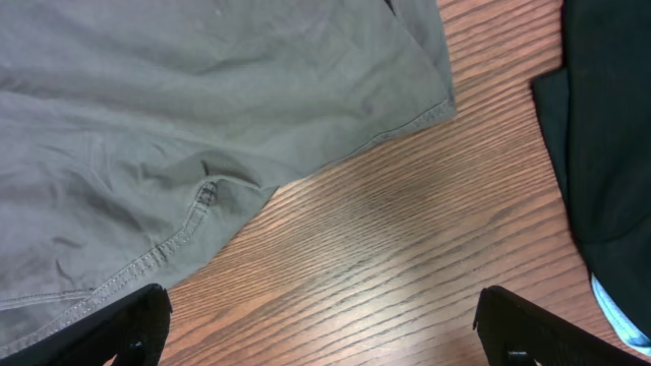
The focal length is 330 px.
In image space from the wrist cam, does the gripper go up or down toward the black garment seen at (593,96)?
up
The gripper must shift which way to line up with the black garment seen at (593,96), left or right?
right
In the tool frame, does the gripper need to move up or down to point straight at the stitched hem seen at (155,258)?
down
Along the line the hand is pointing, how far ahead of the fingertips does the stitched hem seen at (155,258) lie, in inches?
5.8 in
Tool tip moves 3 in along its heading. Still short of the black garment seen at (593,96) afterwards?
yes
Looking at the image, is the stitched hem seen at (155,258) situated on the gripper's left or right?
left
